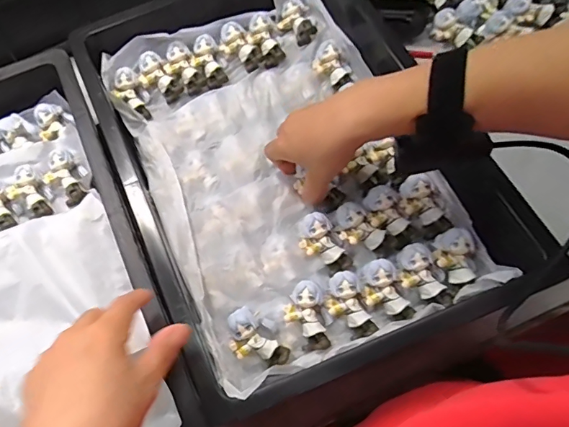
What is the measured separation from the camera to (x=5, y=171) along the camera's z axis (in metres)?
0.43

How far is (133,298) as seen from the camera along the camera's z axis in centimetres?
27.3

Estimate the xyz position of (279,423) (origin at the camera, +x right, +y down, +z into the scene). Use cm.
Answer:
(-0.6, 19.8, 38.2)

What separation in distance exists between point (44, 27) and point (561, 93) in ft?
1.79

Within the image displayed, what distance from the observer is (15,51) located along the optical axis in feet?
1.69

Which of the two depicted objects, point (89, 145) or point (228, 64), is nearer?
point (89, 145)

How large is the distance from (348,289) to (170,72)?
32.1cm

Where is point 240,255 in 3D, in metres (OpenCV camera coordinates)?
(-0.047, 0.044, 0.423)

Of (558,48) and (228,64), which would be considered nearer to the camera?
(558,48)

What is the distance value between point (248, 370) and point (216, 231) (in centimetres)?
14.4

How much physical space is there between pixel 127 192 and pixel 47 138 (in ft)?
0.51

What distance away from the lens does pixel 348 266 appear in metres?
0.42

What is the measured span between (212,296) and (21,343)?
0.18 m

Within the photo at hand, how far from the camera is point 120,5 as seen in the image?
0.56m

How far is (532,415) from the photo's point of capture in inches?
8.04

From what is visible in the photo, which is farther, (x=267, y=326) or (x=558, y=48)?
(x=267, y=326)

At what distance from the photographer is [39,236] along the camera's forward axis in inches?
15.08

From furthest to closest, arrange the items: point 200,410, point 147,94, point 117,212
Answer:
point 147,94, point 117,212, point 200,410

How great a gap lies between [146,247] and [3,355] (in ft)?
0.53

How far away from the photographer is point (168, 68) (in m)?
0.51

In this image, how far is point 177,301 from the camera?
1.112 ft

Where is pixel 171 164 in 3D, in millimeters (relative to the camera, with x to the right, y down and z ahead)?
(-127, -51, 461)

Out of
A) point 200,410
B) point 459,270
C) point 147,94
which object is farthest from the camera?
point 147,94
